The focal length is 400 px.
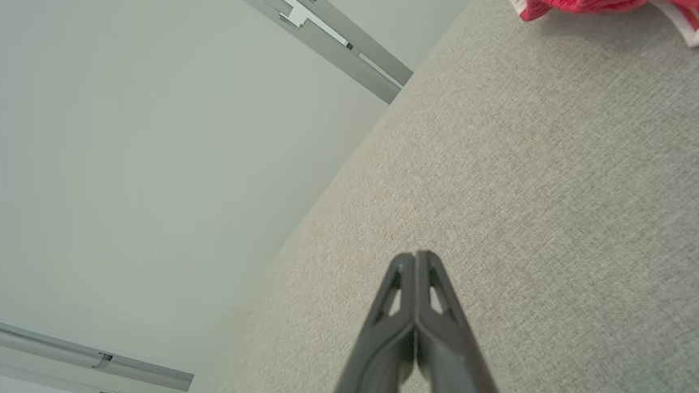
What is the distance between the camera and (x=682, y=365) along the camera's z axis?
0.355 ft

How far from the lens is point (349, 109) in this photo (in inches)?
30.30

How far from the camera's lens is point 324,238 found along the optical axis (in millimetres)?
394

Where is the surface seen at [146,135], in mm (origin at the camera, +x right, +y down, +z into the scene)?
(-365, -109, 776)

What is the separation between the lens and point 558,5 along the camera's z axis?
0.186m

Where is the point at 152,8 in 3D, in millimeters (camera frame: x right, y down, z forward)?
(-300, -288, 668)

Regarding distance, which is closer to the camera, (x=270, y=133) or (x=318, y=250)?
(x=318, y=250)

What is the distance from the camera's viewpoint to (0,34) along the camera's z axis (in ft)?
2.193

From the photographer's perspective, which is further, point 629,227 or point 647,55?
point 647,55

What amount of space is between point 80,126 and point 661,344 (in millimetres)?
878

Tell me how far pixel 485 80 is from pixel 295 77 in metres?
0.515

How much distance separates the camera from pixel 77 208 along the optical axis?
84.9 centimetres

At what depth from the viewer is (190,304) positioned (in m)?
1.014

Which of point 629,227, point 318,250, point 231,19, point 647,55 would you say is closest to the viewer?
point 629,227

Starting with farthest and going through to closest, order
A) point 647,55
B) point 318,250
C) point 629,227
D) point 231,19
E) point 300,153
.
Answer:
point 300,153 > point 231,19 > point 318,250 > point 647,55 > point 629,227

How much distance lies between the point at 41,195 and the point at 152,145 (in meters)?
0.250

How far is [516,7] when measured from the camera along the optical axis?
0.239m

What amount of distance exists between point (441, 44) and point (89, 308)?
1018mm

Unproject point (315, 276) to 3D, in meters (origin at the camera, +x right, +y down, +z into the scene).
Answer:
(-0.031, 0.075, 0.369)

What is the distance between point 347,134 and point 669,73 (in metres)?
0.658

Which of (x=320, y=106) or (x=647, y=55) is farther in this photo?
(x=320, y=106)

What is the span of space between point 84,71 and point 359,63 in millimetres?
451

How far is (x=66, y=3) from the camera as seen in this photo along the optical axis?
653mm
